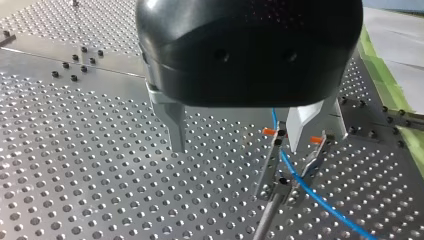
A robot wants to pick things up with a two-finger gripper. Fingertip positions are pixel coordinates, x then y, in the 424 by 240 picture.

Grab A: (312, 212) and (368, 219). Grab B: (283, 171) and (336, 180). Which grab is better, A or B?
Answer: B

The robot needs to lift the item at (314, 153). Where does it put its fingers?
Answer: [[284, 172], [335, 179]]

